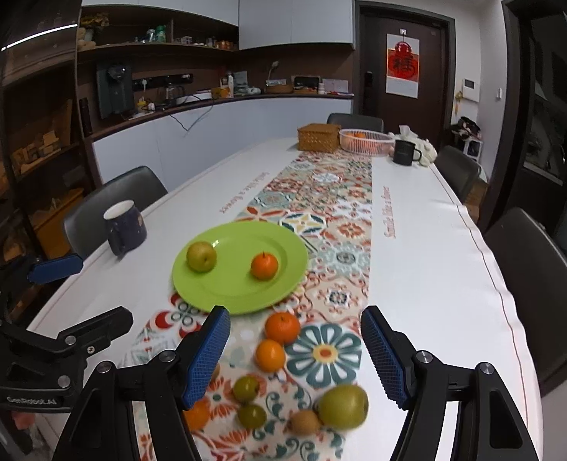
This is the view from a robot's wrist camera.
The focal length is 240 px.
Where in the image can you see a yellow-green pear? x=201, y=256
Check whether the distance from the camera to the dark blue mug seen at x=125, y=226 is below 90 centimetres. yes
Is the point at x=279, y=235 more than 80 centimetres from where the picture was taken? no
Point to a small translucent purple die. I don't see any small translucent purple die in this image.
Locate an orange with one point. x=264, y=266
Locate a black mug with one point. x=405, y=152
